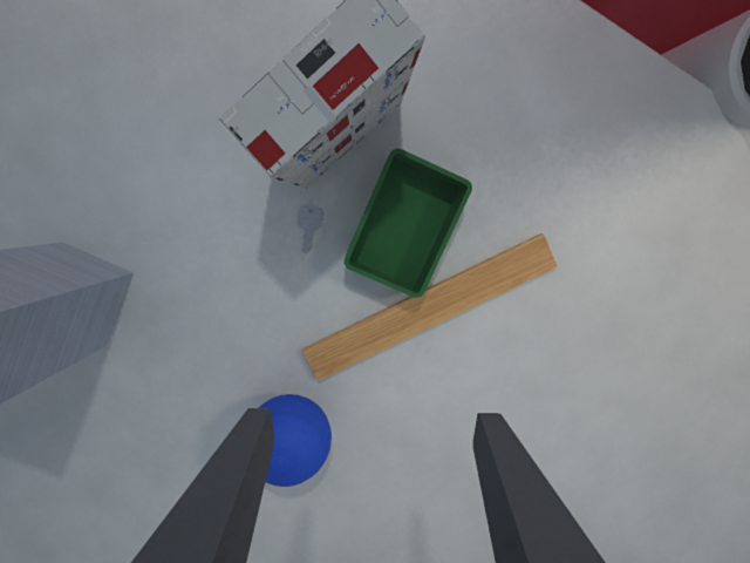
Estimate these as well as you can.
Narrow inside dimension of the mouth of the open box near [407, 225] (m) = 0.057 m
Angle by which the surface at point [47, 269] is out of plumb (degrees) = 0 deg
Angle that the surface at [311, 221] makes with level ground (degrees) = 0 deg
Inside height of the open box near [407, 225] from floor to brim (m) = 0.029 m
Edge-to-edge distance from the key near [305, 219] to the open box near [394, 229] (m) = 0.026 m
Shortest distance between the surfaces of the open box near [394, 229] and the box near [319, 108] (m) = 0.023 m
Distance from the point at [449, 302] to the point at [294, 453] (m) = 0.161 m
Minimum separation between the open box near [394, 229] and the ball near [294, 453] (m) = 0.106 m
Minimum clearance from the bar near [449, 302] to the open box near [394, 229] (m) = 0.004 m
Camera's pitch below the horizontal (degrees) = 80 deg
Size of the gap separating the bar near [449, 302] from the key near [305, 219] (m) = 0.068 m
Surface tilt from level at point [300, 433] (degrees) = 43 deg
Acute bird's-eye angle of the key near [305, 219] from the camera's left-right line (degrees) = 81 deg
